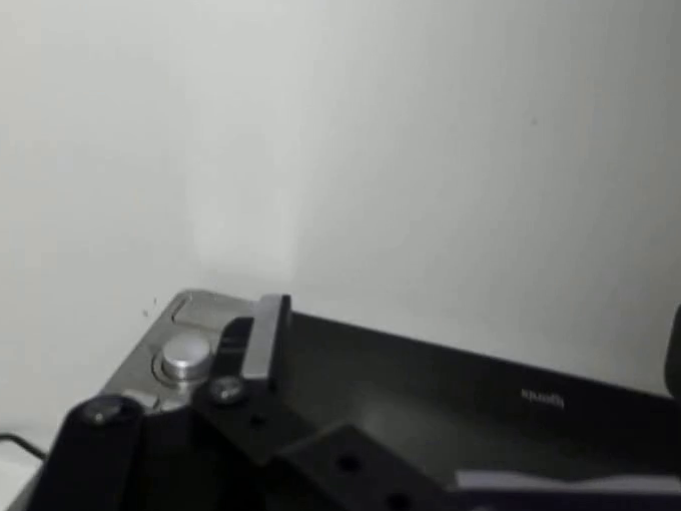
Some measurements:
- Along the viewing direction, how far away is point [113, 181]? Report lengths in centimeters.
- 49.1 centimeters
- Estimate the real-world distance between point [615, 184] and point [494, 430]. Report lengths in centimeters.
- 16.2 centimeters
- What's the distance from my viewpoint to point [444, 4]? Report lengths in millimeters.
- 377 millimeters
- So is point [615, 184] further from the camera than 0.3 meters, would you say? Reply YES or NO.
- YES
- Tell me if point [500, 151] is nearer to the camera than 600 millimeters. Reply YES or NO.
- YES
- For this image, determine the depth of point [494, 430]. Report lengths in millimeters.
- 414 millimeters
